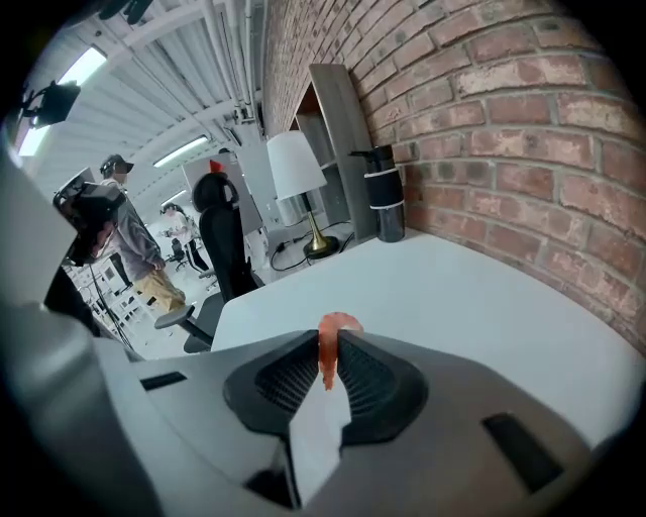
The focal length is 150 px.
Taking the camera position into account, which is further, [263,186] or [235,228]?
[263,186]

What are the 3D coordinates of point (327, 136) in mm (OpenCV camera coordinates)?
(7, -538, 582)

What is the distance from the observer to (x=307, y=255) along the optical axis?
50.1 cm

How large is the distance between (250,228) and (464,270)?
64.75 inches

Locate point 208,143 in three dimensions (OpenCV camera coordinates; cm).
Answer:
(-285.5, -274.3, 265.0)

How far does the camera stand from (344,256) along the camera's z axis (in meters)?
0.416

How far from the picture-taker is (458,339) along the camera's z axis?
14.9 centimetres

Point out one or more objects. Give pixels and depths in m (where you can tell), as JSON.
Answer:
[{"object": "red-brown brick wall", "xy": [485, 121]}, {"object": "black cylindrical bottle", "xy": [388, 197], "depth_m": 0.341}]

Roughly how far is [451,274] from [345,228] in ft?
1.510

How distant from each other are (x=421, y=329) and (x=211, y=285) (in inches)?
118.58

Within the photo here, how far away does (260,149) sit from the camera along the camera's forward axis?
4.177ft

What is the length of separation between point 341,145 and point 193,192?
568mm

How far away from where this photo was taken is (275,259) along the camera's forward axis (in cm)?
59.3

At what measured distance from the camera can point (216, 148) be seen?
2852mm

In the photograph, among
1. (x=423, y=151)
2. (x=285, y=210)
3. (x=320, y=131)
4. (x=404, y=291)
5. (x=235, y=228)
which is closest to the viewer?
(x=404, y=291)

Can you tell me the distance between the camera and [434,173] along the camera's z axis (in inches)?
11.33

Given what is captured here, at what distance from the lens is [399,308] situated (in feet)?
0.748

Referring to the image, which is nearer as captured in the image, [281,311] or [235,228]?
[281,311]
